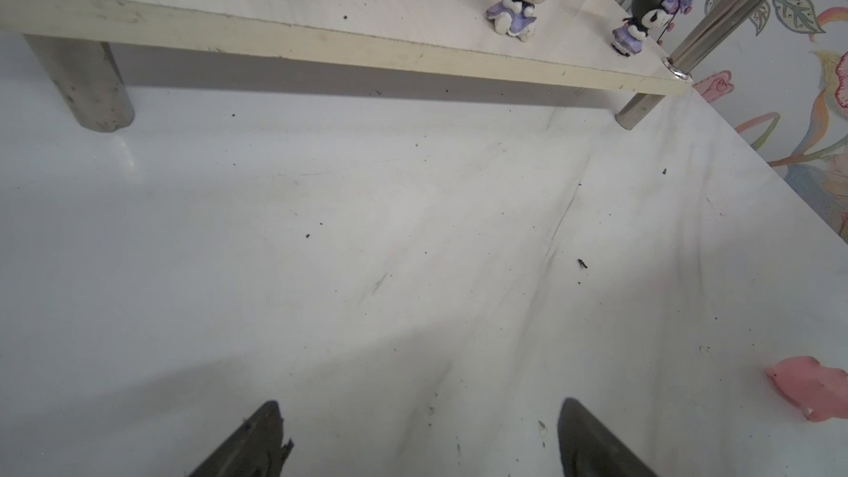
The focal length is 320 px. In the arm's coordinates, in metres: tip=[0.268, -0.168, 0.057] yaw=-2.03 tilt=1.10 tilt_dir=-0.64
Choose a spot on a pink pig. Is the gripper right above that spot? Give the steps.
Pink pig: pixel (797, 380)
Where the gripper would land: (377, 437)
Gap right in the image ≈ 0.297 m
Gap up in the image ≈ 0.035 m
Image right, in the arm's axes = (cos(yaw), sin(yaw)) = (cos(-2.03), sin(-2.03)) = (-0.443, -0.896)
Image up, in the arm's axes = (-sin(yaw), cos(yaw)) = (0.896, -0.443)
Move = gap right × image right + gap up × image up = 0.297 × (-0.443, -0.896) + 0.035 × (0.896, -0.443) = (-0.100, -0.282) m
Target = tip + move = (0.268, -0.168) + (-0.100, -0.282) = (0.168, -0.450) m
Length of the move = √((-0.100)² + (-0.282)²) = 0.299 m
Lined up (within 0.02 m)? 0.299 ≥ 0.02, so no
